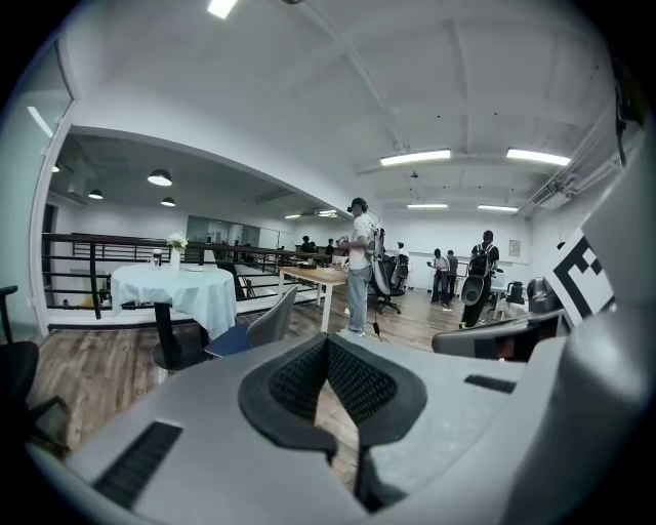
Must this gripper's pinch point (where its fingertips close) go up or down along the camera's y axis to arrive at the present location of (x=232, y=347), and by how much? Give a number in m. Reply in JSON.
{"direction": "down", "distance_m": 0.476}

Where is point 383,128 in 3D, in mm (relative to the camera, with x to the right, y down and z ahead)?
(1133, -2542, 2390)

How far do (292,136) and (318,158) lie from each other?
73.6 centimetres

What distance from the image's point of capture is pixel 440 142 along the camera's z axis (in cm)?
223.8

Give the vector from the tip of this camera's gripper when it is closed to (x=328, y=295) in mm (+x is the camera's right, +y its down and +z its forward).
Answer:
(23, 355, 1568)

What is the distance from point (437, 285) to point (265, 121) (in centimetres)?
546.0

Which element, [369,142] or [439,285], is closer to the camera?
[369,142]

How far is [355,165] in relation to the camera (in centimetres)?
385.3

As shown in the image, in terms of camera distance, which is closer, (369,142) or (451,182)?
(369,142)

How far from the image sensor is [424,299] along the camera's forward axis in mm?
4017

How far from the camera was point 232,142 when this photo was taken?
1.625 metres

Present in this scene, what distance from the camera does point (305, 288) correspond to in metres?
3.435

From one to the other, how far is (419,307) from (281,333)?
3.649 meters

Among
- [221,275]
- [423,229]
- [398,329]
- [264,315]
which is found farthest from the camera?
[423,229]

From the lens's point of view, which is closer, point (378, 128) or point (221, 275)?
point (221, 275)

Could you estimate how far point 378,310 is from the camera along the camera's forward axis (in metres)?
3.017

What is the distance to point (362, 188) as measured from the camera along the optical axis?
4459 mm

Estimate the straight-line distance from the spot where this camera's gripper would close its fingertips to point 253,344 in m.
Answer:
0.694

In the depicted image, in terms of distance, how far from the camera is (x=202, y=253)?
1648 millimetres

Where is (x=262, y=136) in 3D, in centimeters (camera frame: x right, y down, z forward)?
(-97.7, -190.3, 194.9)

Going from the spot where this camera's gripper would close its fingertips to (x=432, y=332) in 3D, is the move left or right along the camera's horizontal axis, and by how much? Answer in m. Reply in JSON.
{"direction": "right", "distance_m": 1.666}

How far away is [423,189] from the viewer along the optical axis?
13.870ft

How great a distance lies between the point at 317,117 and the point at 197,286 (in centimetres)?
329.2

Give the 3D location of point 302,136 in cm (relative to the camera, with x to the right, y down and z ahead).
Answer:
(-44.1, -236.5, 253.1)

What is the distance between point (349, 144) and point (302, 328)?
381.5 centimetres

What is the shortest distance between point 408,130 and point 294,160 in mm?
2216

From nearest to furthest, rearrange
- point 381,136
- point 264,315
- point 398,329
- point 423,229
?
point 264,315 < point 398,329 < point 381,136 < point 423,229
